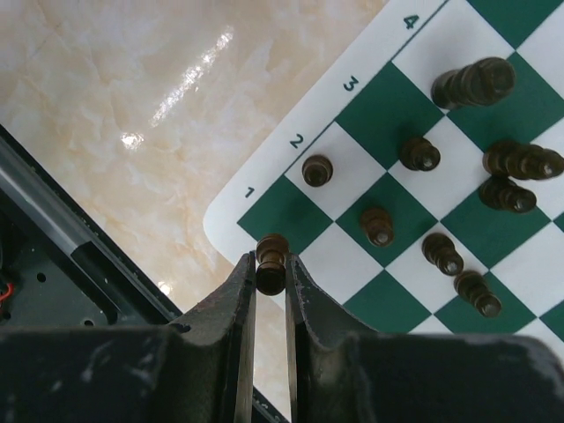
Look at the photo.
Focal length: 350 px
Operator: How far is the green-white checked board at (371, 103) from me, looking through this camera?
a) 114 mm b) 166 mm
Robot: b) 166 mm
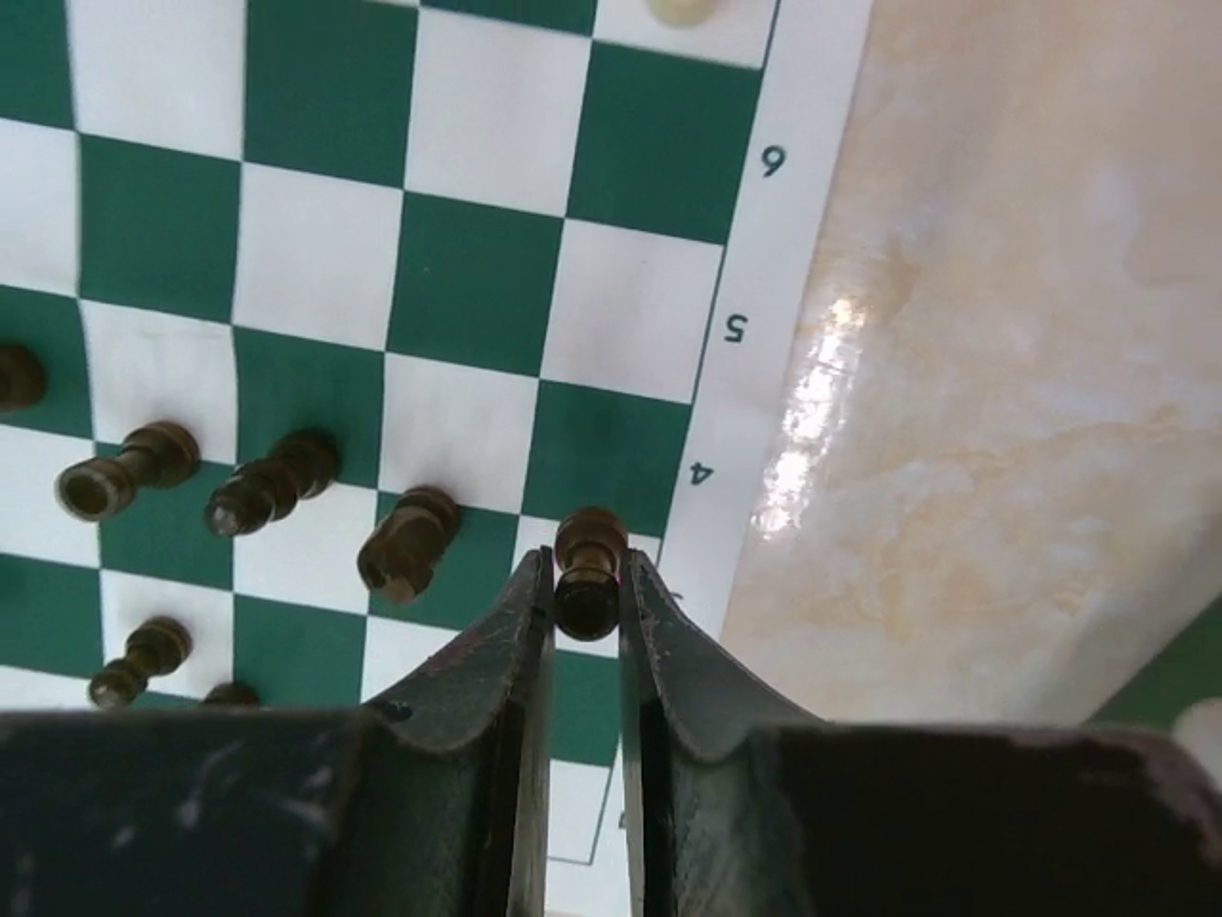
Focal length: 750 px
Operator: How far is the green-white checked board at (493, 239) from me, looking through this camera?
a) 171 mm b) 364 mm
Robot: a) 171 mm
